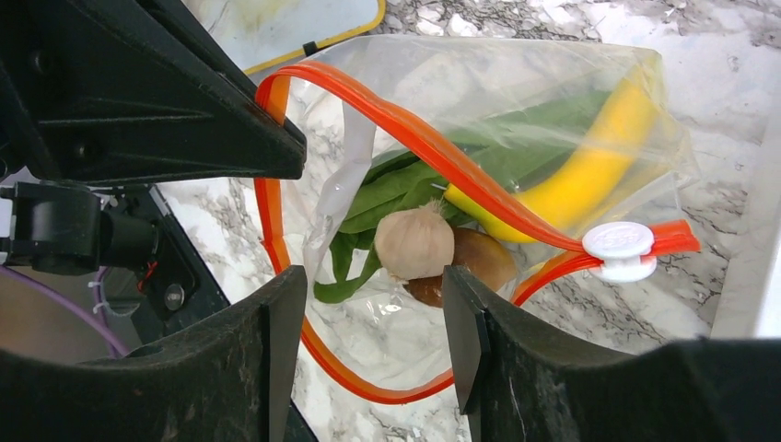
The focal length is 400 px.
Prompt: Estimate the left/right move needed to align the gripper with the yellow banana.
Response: right by 0.124 m

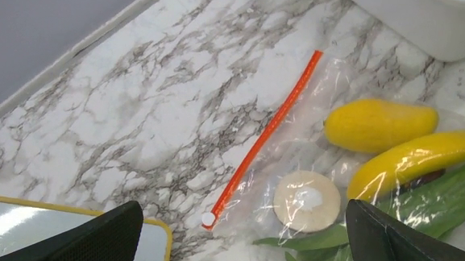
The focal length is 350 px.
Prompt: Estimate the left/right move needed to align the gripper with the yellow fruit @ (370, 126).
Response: right by 0.129 m

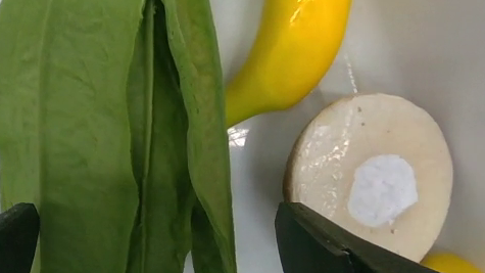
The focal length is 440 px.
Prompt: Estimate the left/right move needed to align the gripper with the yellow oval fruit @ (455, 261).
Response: right by 0.129 m

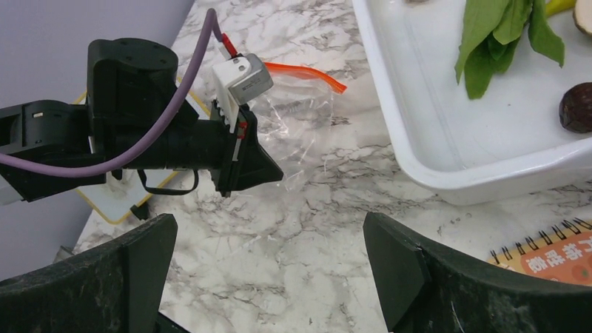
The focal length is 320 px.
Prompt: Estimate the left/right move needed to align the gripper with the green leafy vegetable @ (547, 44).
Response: right by 0.290 m

